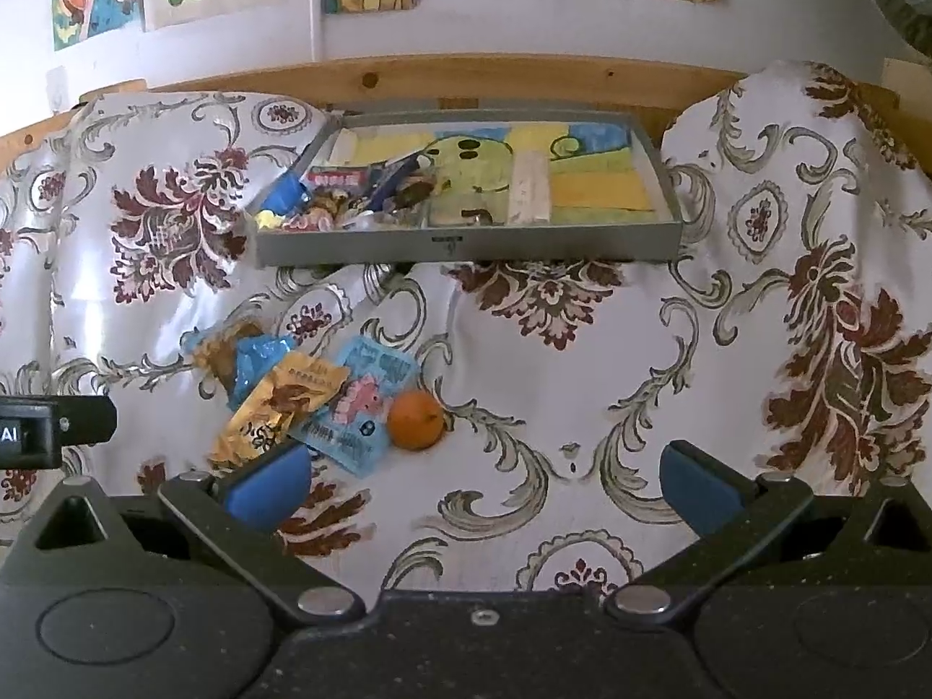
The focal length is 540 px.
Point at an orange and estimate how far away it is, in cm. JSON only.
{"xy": [416, 422], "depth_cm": 33.0}
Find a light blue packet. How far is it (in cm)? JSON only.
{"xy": [349, 431], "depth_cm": 33.2}
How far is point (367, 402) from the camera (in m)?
0.34
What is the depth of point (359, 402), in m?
0.34
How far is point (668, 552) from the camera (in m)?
0.24
